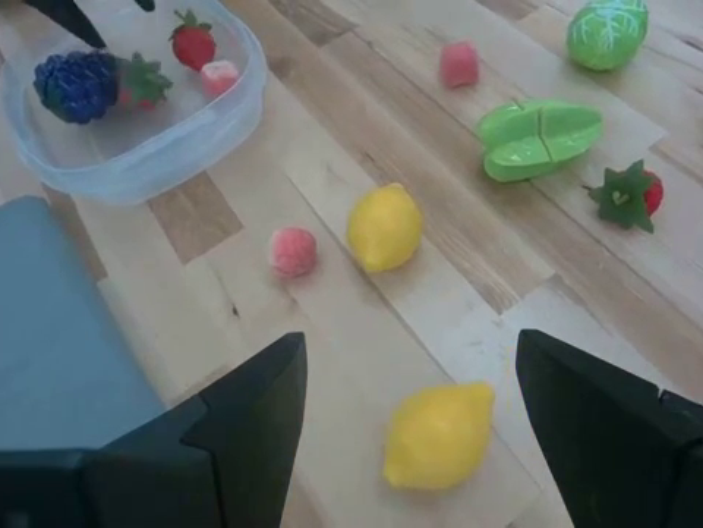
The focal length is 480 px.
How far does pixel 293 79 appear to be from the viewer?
0.376 m

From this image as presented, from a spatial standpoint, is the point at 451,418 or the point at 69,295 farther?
the point at 69,295

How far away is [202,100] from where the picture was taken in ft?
1.221

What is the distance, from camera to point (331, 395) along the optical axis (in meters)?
0.257

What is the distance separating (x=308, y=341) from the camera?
10.77 inches

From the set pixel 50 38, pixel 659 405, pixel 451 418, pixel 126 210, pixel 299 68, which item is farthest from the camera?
pixel 50 38

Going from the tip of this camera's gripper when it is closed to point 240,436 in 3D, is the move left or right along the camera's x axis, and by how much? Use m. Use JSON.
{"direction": "left", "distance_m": 0.030}

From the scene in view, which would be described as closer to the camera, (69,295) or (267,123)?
(69,295)

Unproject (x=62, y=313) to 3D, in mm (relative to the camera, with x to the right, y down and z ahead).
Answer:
(-172, 29, 288)

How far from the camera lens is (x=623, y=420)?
6.7cm

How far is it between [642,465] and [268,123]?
13.29 inches

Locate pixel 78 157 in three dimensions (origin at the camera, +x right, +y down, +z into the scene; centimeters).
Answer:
(-20.3, -7.9, 36.1)

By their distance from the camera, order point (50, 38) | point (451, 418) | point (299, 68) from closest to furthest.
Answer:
point (451, 418) < point (299, 68) < point (50, 38)

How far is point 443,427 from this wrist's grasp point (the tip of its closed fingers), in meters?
0.116

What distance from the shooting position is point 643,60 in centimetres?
33.9

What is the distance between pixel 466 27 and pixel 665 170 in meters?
0.190

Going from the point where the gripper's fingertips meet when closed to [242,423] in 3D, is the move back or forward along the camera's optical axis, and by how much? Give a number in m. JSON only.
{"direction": "back", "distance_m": 0.042}

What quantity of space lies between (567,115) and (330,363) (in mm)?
202

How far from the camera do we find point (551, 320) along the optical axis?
26.0cm

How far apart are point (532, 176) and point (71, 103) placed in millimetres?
325

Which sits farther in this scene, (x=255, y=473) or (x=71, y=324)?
(x=71, y=324)

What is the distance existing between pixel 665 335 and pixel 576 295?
4.9 centimetres

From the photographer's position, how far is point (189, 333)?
0.937 ft

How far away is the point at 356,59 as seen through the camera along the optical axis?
1.242ft

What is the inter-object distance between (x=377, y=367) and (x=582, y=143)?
0.591 ft

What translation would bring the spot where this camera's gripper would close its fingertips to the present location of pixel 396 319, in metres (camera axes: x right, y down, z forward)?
(0.011, 0.012, 0.164)

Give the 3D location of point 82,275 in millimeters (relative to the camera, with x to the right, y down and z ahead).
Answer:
(-168, 7, 304)
